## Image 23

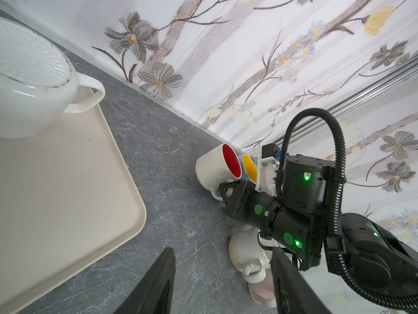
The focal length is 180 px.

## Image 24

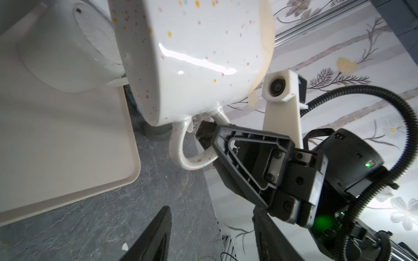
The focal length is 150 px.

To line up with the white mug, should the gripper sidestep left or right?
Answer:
Left
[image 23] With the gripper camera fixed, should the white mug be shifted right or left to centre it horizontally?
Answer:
Right
